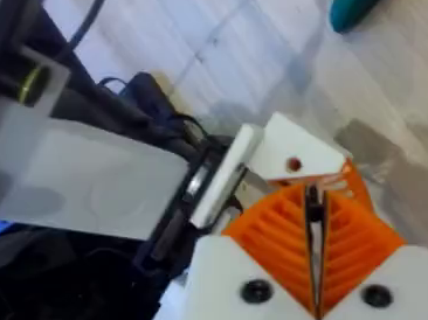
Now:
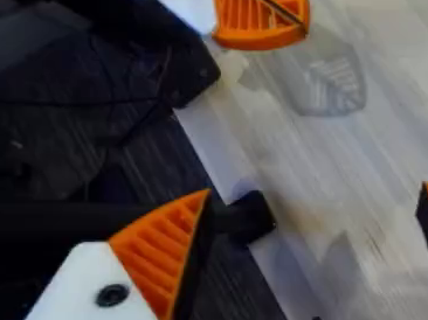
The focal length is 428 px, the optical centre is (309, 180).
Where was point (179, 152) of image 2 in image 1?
hidden
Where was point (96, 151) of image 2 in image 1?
hidden
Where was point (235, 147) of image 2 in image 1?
hidden
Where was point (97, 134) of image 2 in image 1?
hidden
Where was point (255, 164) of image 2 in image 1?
hidden
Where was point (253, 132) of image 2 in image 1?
hidden
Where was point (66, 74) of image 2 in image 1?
hidden
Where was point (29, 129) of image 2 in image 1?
hidden
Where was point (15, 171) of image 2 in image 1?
hidden
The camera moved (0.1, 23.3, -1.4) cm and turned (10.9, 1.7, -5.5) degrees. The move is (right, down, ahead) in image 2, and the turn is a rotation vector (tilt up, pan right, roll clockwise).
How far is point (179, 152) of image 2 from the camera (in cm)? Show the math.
Same point in image 1: hidden, so can't triangulate
Depth ≈ 138.5 cm
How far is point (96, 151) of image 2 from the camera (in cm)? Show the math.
Same point in image 1: hidden, so can't triangulate
Depth ≈ 148.4 cm
